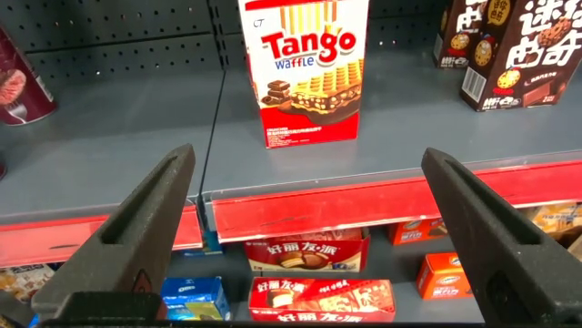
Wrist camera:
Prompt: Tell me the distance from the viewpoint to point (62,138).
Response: 36.1 cm

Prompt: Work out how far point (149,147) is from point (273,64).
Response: 17.6 cm

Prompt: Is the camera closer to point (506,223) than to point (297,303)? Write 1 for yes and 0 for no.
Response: 1

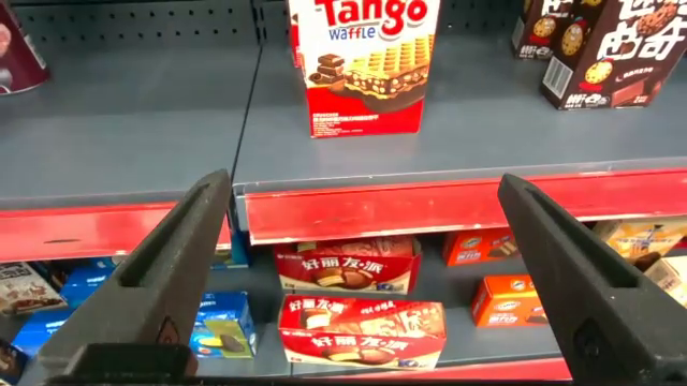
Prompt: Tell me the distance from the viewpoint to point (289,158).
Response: 29.0 cm

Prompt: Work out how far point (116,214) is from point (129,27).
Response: 31.7 cm

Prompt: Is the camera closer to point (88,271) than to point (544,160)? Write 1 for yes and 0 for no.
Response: 0

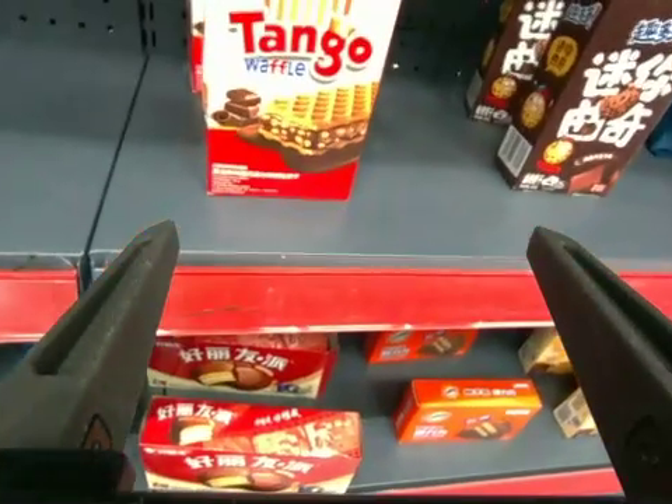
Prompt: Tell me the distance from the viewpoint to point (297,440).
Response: 50.1 cm

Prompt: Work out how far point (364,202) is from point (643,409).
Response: 25.7 cm

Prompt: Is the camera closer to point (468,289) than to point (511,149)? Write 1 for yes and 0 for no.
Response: 1

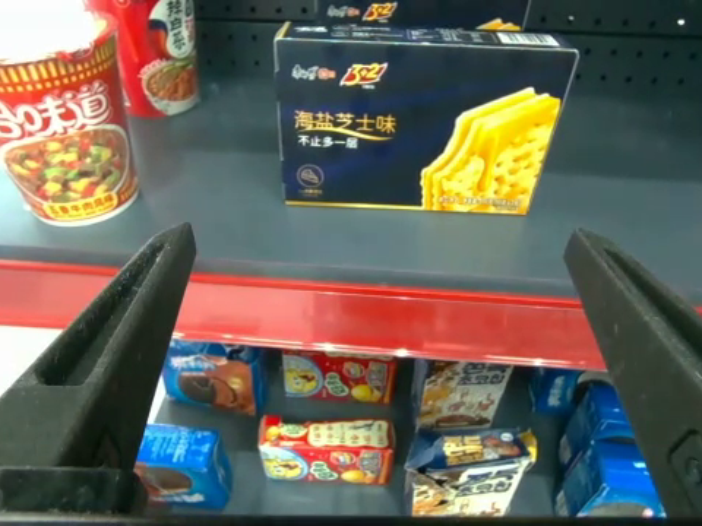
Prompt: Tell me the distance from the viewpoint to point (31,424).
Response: 6.9 cm

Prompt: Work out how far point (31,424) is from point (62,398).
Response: 0.6 cm

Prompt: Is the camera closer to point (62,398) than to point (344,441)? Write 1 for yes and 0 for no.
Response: 1

